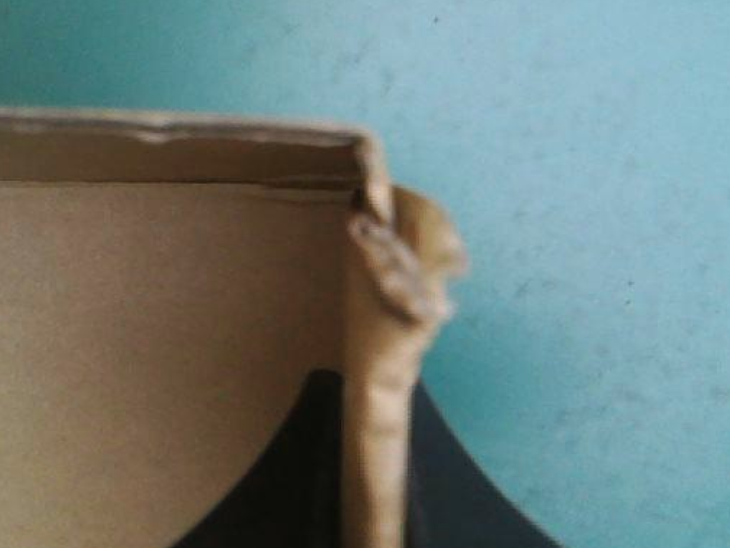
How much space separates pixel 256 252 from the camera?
13.2 centimetres

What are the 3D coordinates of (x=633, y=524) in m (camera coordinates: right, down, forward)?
(0.055, 0.051, 0.151)

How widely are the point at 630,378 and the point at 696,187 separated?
40 millimetres

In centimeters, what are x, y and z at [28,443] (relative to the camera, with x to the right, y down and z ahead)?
(-6.5, 3.2, 13.9)

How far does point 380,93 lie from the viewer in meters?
0.138

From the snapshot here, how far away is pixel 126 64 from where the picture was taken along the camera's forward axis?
0.449 ft

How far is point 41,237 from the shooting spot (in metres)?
0.131

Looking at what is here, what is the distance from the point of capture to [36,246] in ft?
0.430

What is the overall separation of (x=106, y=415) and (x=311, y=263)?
0.049 meters

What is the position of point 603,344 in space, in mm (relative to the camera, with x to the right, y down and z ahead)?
(48, 14, 145)

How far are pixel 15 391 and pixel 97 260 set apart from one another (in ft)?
0.100

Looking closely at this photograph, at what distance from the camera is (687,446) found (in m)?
0.148

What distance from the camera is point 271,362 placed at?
0.137 metres

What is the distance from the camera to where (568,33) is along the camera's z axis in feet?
0.448

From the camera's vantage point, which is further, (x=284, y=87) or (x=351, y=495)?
(x=284, y=87)

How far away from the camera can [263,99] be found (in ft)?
0.452

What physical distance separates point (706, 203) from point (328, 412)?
0.290ft

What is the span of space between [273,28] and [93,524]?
0.103m

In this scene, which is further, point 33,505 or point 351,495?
point 33,505
